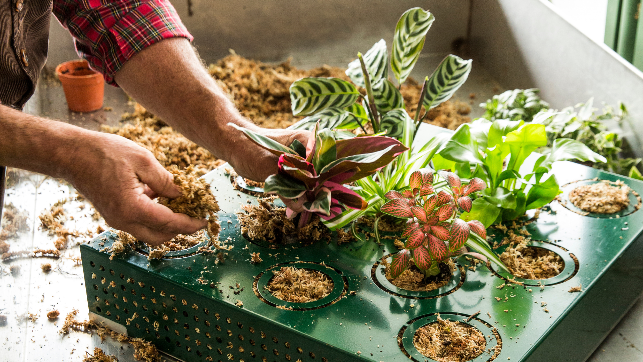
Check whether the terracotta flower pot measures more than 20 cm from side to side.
nope
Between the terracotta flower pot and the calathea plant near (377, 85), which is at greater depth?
It would be the terracotta flower pot.
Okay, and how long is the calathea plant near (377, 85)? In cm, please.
That's around 25.8 cm.
